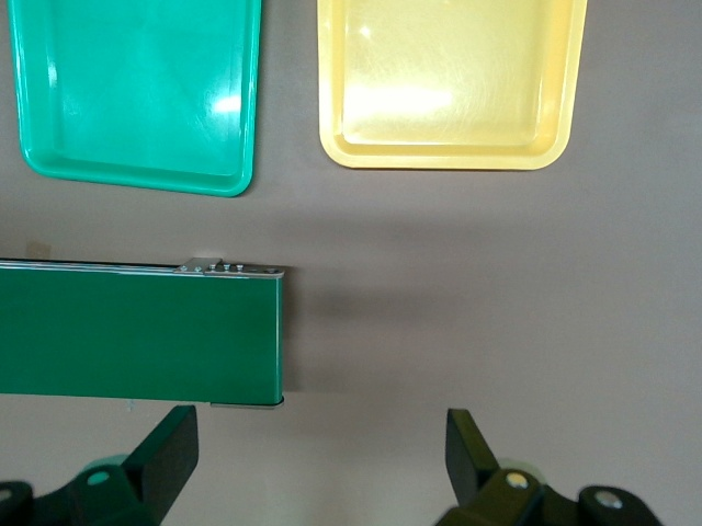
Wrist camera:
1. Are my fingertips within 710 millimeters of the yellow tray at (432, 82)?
Yes
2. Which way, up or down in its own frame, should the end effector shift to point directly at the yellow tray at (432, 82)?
Up
